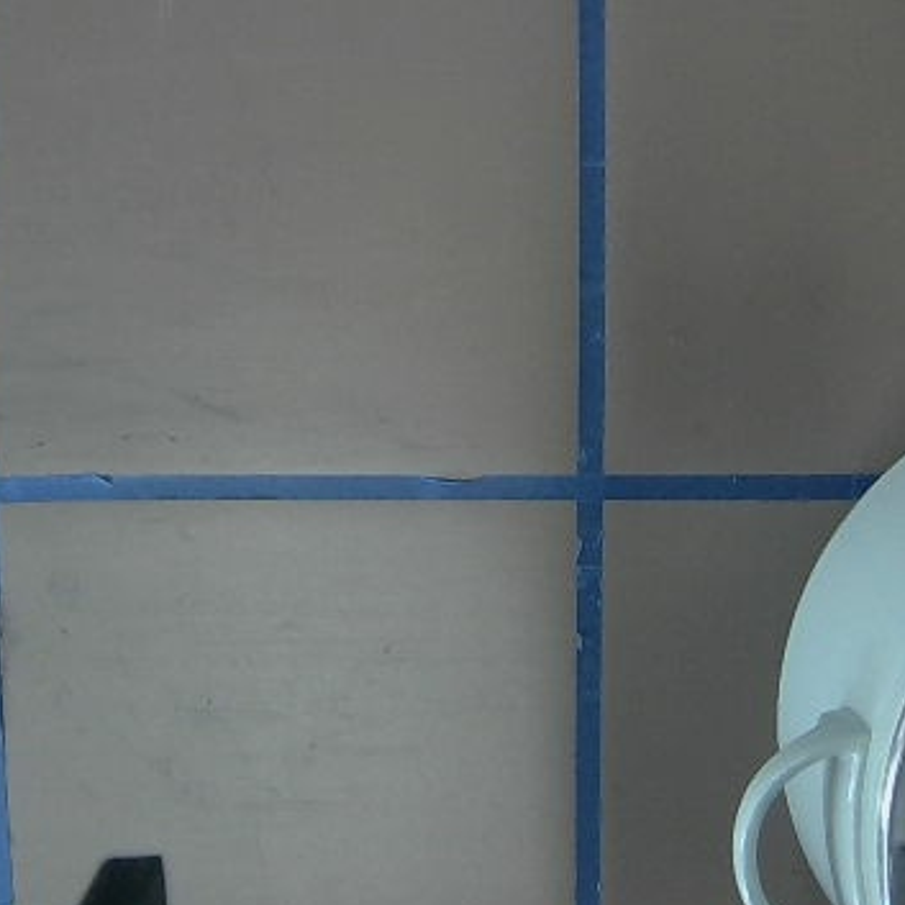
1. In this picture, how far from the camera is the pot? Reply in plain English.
The distance from the camera to the pot is 14.0in.
